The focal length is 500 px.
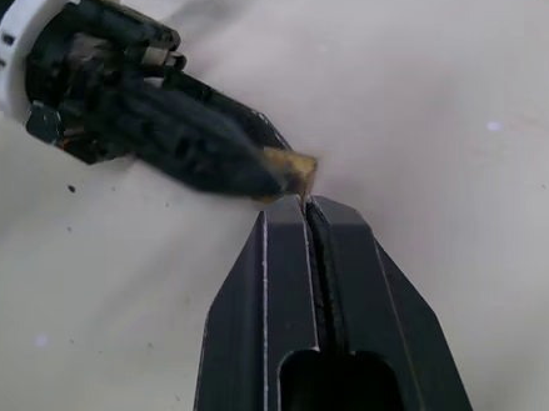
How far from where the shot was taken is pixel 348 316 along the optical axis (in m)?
0.07

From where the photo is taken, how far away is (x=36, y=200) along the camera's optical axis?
0.715 feet

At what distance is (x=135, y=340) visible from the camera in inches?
6.99

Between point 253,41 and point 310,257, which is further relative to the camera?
point 253,41

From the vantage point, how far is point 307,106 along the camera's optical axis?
225 millimetres

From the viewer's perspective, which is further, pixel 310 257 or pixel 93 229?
pixel 93 229

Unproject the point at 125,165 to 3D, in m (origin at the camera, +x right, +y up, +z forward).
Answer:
(-0.068, 0.018, 0.221)

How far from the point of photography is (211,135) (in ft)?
0.61

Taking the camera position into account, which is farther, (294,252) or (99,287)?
(99,287)

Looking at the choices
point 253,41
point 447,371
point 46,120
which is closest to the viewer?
point 447,371

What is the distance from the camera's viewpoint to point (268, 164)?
0.620 ft

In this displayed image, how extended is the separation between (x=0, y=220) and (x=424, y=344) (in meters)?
0.21

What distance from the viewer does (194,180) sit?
0.19 meters

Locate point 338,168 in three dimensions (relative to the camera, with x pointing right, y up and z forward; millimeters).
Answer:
(26, 15, 204)

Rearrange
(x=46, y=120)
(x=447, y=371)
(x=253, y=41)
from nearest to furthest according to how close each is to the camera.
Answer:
(x=447, y=371) → (x=46, y=120) → (x=253, y=41)

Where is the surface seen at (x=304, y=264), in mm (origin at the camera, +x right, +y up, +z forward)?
(4, -8, 72)

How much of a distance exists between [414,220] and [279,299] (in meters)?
0.13

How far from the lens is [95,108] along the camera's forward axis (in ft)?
0.62

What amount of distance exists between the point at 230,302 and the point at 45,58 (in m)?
0.15

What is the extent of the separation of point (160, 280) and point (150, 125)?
0.06m

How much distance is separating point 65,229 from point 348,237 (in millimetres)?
165

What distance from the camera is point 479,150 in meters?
0.20

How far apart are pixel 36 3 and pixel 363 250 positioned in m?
0.16
